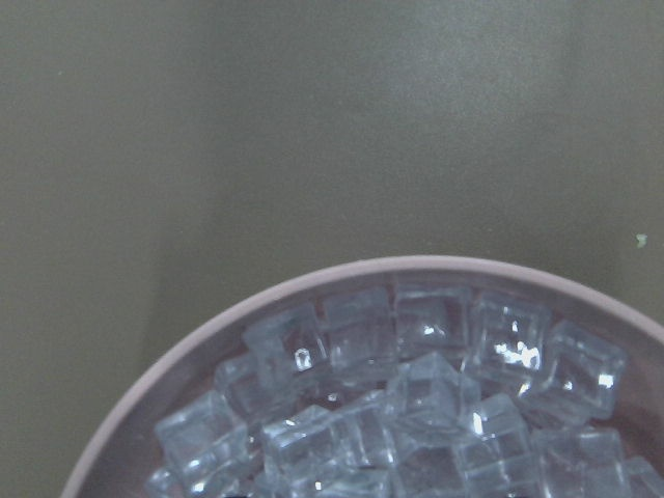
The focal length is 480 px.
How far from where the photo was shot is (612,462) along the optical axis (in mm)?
149

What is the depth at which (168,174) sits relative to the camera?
224 mm

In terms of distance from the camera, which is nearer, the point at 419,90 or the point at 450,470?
the point at 450,470

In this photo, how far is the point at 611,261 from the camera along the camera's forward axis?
21.3 cm

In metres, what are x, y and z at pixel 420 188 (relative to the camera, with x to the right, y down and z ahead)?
(0.040, -0.027, 0.219)

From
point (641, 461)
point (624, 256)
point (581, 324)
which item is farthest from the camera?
point (624, 256)

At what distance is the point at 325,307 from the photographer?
13.8cm

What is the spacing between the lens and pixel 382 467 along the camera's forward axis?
160 millimetres

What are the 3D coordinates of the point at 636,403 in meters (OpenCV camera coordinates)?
(0.089, 0.046, 0.141)

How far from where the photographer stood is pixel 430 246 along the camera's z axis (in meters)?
0.217

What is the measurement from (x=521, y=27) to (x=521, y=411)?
0.171 meters

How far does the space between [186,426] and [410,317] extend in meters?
0.075

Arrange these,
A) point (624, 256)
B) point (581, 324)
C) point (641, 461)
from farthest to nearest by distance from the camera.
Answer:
point (624, 256) → point (641, 461) → point (581, 324)

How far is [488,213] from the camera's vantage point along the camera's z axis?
21.7 centimetres

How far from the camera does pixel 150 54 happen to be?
0.750 ft

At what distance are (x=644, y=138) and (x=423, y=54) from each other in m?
0.107

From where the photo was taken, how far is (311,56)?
0.225 metres

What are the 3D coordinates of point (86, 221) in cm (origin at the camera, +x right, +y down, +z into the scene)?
(-11.6, -1.2, 22.5)

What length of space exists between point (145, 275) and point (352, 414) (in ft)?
0.394

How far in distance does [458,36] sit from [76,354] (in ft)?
0.753

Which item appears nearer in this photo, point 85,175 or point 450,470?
point 450,470

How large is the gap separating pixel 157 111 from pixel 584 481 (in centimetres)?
22.6

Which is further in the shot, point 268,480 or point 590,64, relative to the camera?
point 590,64
